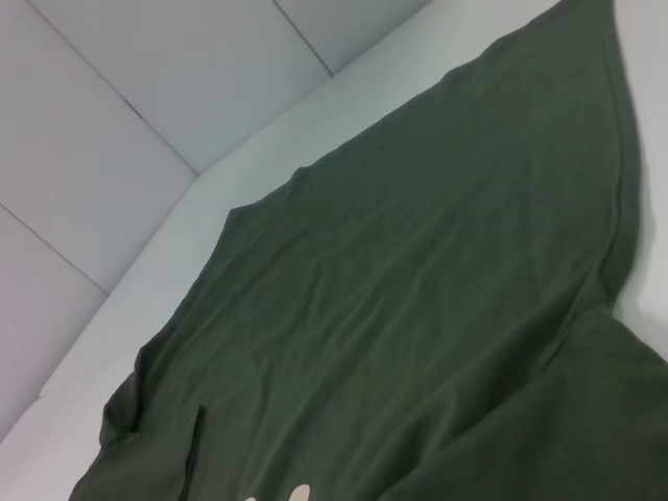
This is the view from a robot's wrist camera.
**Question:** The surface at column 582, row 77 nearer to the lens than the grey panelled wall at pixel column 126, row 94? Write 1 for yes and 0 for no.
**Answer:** 1

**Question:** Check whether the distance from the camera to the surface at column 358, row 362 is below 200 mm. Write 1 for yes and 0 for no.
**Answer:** 0

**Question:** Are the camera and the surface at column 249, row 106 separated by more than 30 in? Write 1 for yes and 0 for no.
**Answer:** 1

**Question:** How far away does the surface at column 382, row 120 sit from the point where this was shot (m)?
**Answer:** It's about 0.702 m away.

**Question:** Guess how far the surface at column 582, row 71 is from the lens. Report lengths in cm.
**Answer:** I'd say 45.2 cm.

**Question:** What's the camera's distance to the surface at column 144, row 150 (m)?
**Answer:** 1.227 m.

